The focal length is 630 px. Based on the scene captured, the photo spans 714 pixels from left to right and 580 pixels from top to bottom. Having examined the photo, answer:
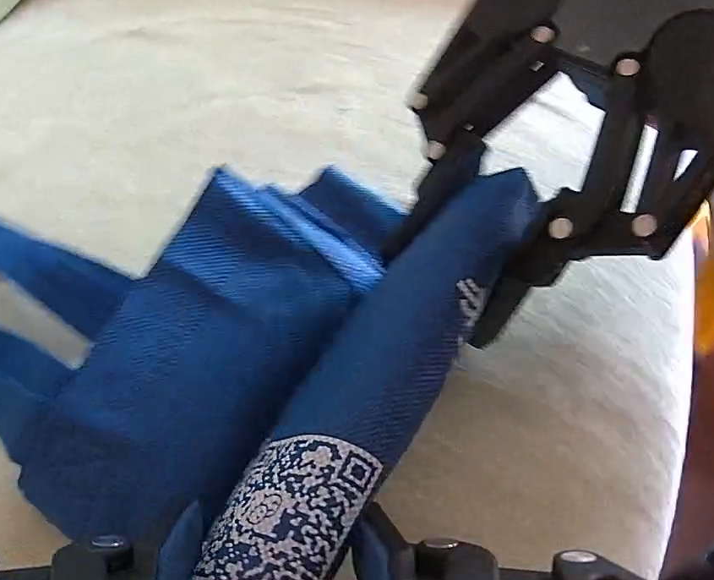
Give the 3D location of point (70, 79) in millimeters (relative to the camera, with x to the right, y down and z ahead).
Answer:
(-174, -138, 352)

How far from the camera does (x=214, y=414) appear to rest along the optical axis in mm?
156

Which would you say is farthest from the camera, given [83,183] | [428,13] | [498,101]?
[428,13]

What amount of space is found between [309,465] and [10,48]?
415 mm

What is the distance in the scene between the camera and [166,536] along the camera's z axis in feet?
0.342

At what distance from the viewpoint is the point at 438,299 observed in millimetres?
152

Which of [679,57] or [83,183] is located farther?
[83,183]

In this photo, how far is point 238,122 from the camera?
32.0 centimetres

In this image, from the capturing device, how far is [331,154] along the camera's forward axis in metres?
0.306

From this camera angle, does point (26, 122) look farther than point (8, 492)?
Yes

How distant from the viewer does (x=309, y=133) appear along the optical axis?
31.6 cm

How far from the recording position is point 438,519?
0.621ft

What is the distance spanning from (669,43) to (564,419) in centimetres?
13.3

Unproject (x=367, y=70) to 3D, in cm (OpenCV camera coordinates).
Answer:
(0.8, -13.0, 35.7)

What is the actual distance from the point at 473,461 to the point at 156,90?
0.886ft

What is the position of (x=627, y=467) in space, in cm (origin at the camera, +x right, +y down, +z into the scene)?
(9.9, 6.0, 20.6)

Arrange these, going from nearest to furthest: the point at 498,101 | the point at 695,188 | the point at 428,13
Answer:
1. the point at 695,188
2. the point at 498,101
3. the point at 428,13

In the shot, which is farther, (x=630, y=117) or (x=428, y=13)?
(x=428, y=13)

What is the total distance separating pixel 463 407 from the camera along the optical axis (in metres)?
0.214

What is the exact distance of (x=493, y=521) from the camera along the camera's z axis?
0.622 ft

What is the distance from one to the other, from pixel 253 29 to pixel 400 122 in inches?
5.47

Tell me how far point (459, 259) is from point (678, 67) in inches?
3.24

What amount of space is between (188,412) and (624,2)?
169mm
